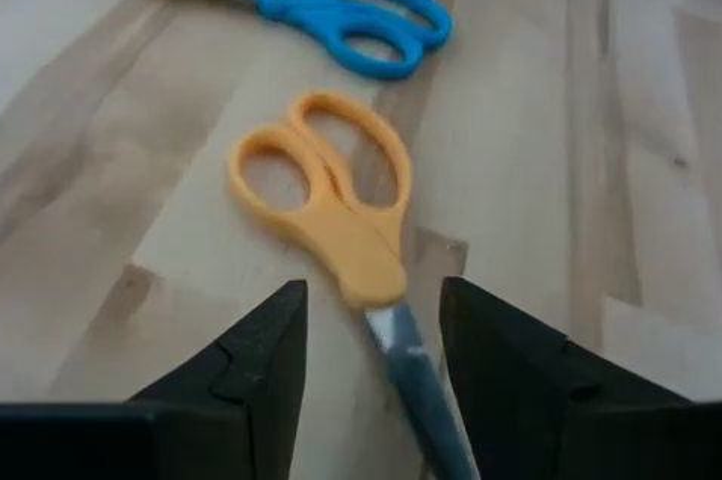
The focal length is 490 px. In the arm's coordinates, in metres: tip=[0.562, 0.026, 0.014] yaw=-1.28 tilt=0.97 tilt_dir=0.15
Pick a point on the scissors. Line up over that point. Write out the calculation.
Scissors: at (311, 5)
Going straight down, the gripper lands at: (354, 332)
Error right in the image ≈ -0.016 m
Error up in the image ≈ 0.126 m
Image right, in the arm's axes = (cos(yaw), sin(yaw)) = (cos(-1.28), sin(-1.28)) = (0.287, -0.958)
Image up, in the arm's axes = (-sin(yaw), cos(yaw)) = (0.958, 0.287)
Move = error right × image right + error up × image up = -0.016 × (0.287, -0.958) + 0.126 × (0.958, 0.287) = (0.116, 0.051) m
New position = tip + move = (0.562, 0.026) + (0.116, 0.051) = (0.678, 0.077) m
Distance to move = √(0.116² + 0.051²) = 0.127 m
Already lined up (within 0.02 m)? 0.127 ≥ 0.02, so no
